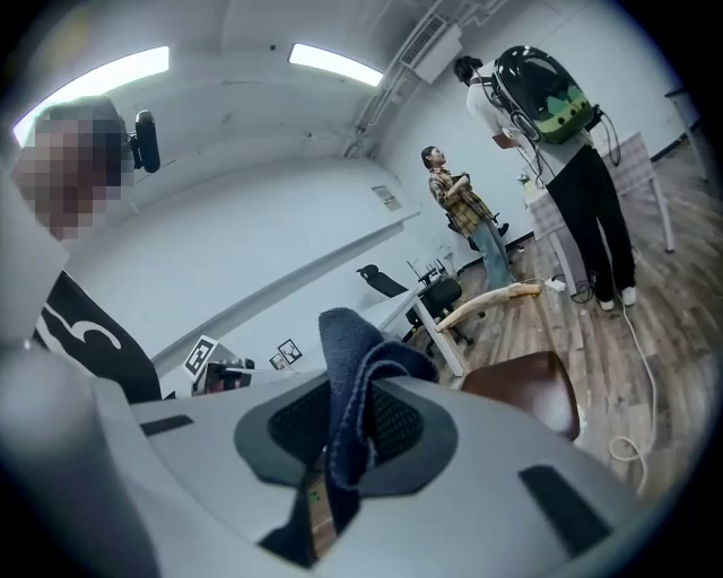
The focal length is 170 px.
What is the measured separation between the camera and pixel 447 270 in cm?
290.1

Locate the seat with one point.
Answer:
(530, 390)

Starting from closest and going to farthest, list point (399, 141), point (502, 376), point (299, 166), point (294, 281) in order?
point (502, 376) → point (294, 281) → point (299, 166) → point (399, 141)

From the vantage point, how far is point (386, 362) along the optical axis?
0.300 feet

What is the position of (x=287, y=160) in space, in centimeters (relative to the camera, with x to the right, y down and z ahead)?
(-95.9, -185.1, 205.0)

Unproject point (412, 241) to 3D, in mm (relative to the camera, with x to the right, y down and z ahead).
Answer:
(1030, -821, 2824)

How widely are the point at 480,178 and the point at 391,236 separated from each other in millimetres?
1774

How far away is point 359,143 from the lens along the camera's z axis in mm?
2593

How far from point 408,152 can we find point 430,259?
208.8 cm

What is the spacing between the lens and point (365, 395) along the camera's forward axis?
0.083 metres

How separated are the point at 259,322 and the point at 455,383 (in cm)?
170.9

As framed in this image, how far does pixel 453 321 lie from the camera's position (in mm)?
570

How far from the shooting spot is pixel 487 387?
46.0 cm

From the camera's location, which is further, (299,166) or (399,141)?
(399,141)

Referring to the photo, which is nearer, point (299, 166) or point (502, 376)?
point (502, 376)

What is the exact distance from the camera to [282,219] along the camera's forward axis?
1.754m

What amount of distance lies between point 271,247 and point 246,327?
2.667 feet

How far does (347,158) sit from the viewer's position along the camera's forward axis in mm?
2705

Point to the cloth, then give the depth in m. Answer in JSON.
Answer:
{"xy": [356, 373], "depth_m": 0.085}
